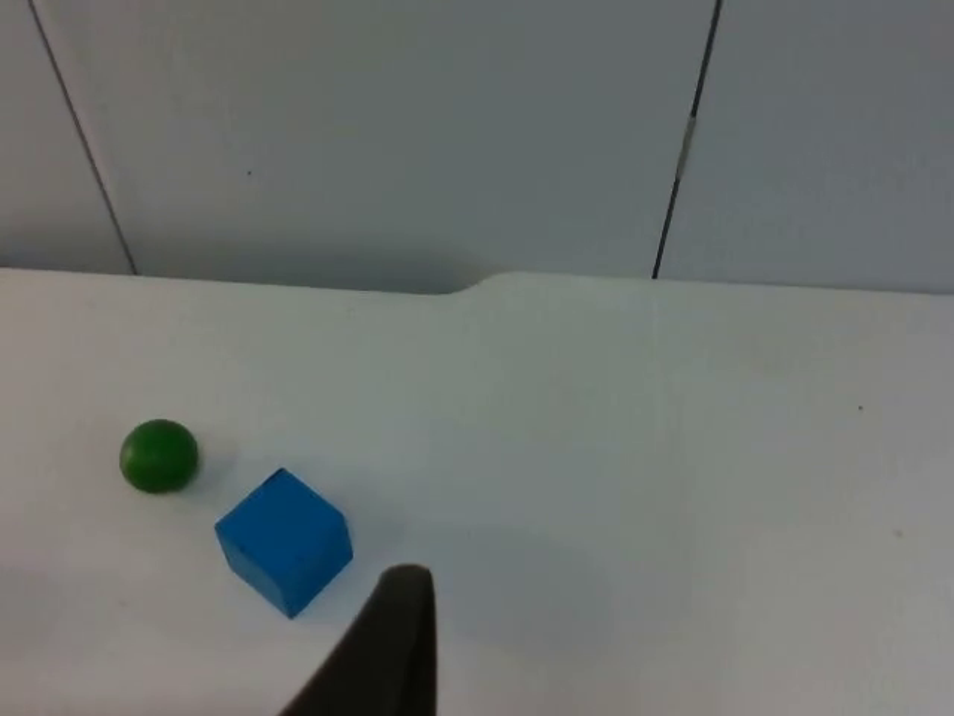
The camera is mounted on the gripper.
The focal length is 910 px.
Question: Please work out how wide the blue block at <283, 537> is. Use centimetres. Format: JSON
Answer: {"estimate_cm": 6.6}

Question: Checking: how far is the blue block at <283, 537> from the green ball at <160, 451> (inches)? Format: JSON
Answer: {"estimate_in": 4.2}

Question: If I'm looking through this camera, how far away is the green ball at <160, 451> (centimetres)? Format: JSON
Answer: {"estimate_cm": 53.4}

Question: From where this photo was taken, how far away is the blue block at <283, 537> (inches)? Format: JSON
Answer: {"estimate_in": 19.0}

